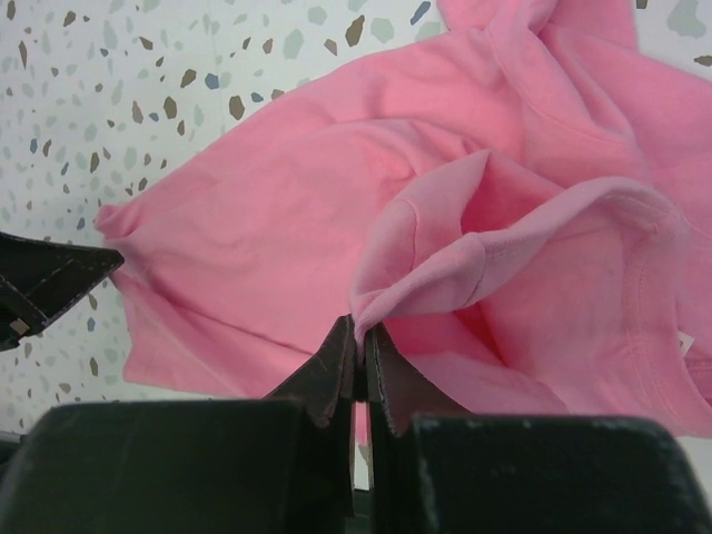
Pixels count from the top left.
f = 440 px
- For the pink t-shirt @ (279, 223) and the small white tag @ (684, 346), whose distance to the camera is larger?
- Between the small white tag @ (684, 346) and the pink t-shirt @ (279, 223), the one that lies farther from the camera is the pink t-shirt.
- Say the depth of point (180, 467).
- In this image, the depth of point (180, 467) is roughly 3.1 centimeters.
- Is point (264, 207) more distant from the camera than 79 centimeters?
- No.
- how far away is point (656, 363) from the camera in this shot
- The camera depth at point (656, 363) is 24.1 centimeters.
